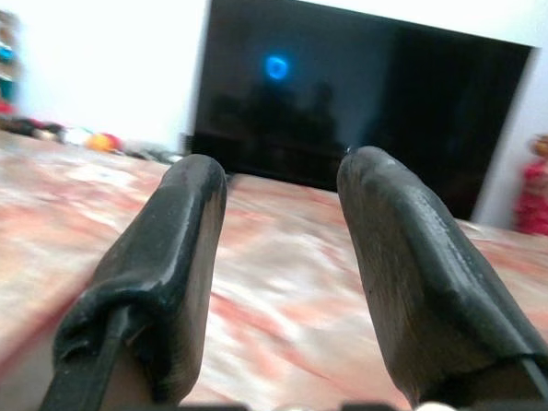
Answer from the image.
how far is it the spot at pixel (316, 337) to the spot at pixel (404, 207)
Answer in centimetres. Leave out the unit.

32.4

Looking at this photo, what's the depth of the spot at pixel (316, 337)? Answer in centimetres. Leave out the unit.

36.3

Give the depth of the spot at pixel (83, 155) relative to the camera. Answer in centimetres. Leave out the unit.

92.5

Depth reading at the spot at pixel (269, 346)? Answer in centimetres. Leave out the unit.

33.6

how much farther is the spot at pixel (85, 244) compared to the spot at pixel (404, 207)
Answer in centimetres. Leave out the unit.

40.5

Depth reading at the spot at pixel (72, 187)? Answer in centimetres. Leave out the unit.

68.0

